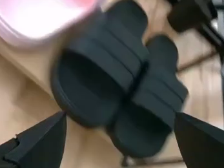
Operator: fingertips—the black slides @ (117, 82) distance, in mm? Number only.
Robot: 149
